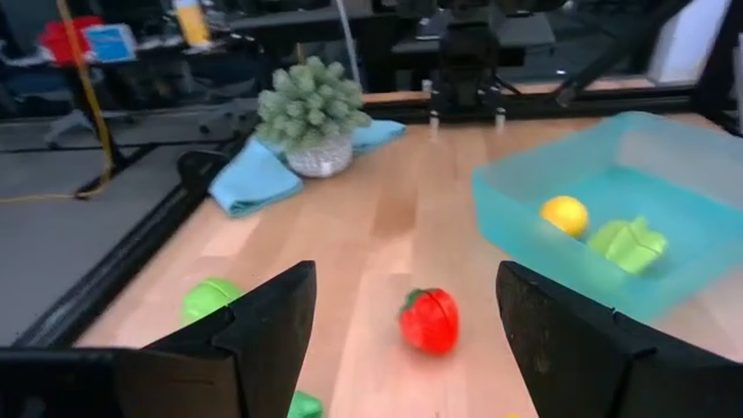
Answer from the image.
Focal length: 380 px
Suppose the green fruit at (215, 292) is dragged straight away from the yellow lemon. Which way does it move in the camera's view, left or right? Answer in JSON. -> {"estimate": "left"}
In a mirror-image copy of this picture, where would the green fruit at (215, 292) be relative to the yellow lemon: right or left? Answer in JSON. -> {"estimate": "right"}
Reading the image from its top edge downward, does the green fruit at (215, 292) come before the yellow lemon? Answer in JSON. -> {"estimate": "no"}
